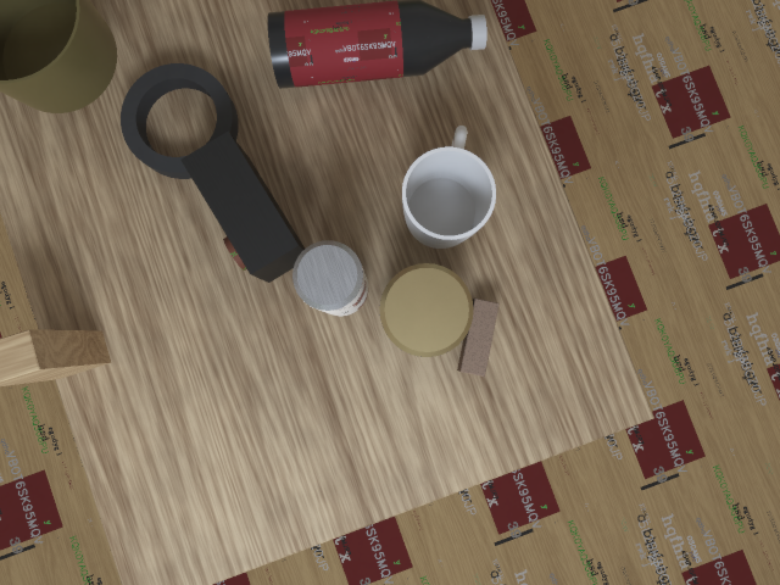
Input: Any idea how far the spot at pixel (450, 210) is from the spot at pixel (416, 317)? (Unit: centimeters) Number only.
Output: 15.2
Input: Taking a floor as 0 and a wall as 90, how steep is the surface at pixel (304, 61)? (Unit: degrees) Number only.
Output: 45
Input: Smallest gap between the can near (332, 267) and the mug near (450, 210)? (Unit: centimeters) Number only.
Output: 5.5
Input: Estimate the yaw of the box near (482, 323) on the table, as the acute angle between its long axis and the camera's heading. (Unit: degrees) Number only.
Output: 11
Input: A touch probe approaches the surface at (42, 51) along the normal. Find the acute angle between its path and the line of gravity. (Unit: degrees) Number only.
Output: 0
